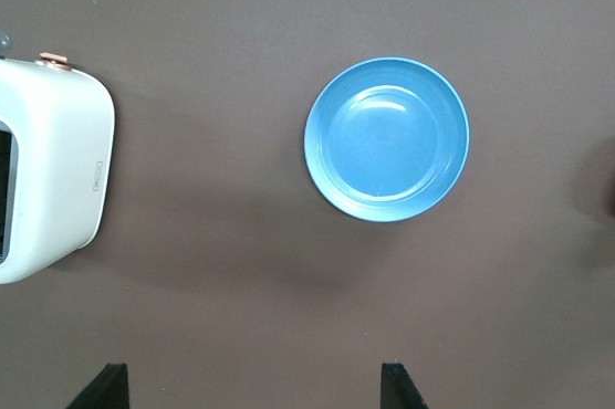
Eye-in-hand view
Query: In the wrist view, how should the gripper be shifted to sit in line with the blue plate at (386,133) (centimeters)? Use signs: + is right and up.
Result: [13.8, 12.6]
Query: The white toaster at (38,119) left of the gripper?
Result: Yes.
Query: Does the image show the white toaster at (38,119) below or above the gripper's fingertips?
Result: Above.
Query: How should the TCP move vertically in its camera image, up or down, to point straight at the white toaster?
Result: up
